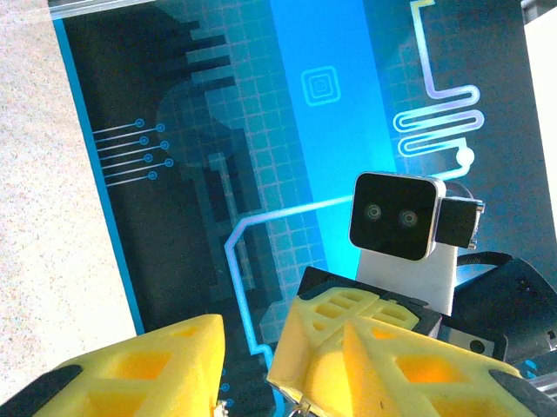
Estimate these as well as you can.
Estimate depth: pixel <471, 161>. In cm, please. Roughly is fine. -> 74 cm
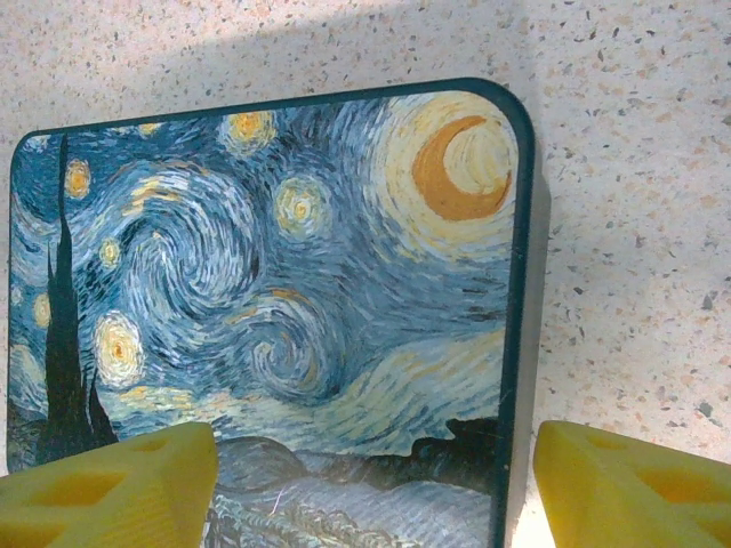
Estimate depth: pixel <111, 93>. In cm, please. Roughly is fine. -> 25 cm
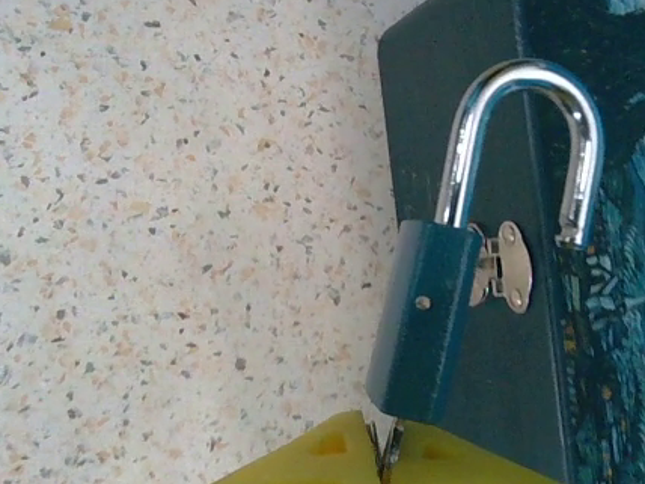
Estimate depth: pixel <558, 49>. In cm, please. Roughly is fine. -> 14 cm
